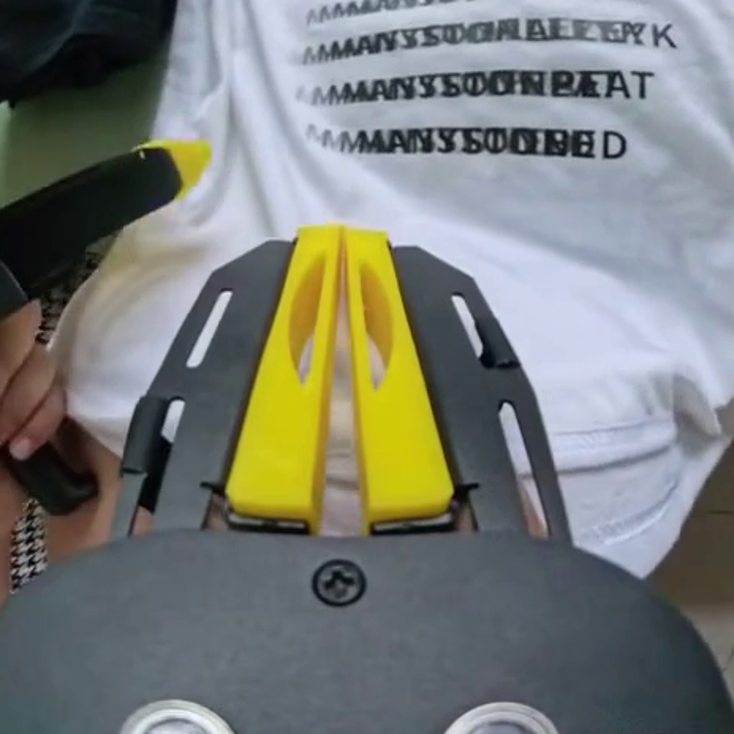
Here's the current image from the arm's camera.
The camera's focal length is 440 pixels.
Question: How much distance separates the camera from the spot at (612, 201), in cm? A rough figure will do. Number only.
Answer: 17

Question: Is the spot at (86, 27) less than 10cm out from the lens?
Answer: Nope.

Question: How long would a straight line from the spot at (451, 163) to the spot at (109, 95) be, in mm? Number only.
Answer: 325

